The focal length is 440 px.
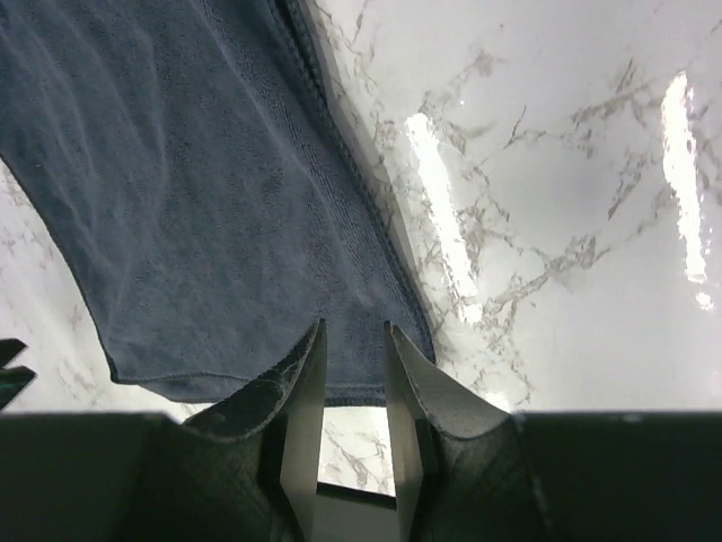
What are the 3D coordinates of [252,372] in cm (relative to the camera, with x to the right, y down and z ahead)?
(-7.2, 6.7, 29.7)

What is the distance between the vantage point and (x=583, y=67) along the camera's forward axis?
0.494 feet

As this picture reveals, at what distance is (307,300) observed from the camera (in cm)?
24.6

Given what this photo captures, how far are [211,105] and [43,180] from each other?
7.24 inches

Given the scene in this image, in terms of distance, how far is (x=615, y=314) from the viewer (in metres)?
0.180

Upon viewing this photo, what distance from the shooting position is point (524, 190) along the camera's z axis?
177mm

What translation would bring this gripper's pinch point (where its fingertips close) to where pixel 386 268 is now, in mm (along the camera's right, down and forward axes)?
(15, -23, 61)

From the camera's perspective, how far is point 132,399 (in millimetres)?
427

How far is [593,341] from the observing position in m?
0.189

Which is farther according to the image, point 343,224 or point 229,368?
point 229,368

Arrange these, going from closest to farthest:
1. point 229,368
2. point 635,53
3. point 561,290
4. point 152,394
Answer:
point 635,53 < point 561,290 < point 229,368 < point 152,394

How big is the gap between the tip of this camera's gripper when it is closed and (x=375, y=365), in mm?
99

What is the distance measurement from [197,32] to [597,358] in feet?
0.778

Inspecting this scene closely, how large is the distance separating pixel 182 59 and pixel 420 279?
162 mm

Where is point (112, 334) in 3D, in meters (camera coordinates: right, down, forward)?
(-0.196, 0.050, 0.348)

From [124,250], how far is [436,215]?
0.229 m

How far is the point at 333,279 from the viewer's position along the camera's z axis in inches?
9.09

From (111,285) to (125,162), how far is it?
0.110 metres

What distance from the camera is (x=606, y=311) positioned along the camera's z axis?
0.181 metres

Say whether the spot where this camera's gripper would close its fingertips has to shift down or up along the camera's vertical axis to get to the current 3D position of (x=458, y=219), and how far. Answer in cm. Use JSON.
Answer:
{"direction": "up", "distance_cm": 4.4}

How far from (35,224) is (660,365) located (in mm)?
454

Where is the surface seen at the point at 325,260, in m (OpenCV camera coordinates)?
(-0.017, -0.006, 0.227)

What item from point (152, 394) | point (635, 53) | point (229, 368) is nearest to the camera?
point (635, 53)

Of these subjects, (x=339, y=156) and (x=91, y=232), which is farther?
(x=91, y=232)

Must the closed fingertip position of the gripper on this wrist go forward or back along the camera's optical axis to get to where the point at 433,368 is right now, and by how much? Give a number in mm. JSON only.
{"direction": "back", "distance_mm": 46}

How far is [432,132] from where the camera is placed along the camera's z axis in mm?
184

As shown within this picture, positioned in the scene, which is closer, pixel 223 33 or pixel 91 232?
pixel 223 33
